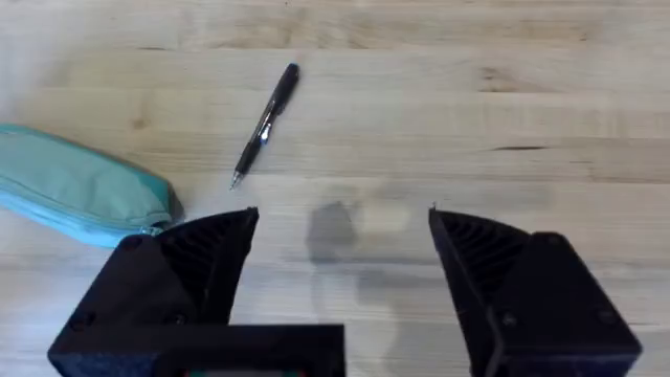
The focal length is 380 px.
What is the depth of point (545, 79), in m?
0.40
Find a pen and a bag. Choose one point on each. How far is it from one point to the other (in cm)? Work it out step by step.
Pen: pixel (287, 84), depth ≈ 40.3 cm
Bag: pixel (85, 194), depth ≈ 33.5 cm
Gap across the image ≈ 20.2 cm
Depth gap = 40.3 - 33.5 = 6.8 cm
Total distance = sqrt(gap across the image^2 + depth gap^2) = sqrt(20.2^2 + 6.8^2) = 21.3 cm
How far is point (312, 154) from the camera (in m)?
0.41
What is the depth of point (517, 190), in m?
0.39
